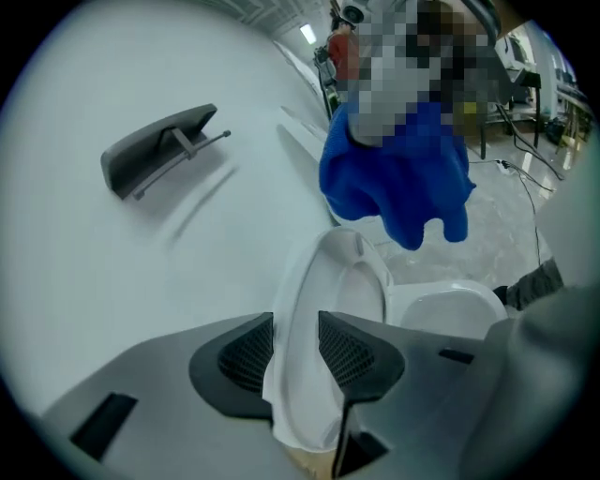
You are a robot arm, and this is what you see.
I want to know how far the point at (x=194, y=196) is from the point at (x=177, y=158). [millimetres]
approx. 107 millimetres
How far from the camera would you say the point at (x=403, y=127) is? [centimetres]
approx. 6.3 centimetres
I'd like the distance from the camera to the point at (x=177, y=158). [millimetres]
approx. 246 millimetres
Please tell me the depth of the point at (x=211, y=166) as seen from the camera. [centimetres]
approx. 32.3 centimetres
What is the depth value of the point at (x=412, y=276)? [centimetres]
approx. 72.7 centimetres
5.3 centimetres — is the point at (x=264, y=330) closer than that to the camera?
no
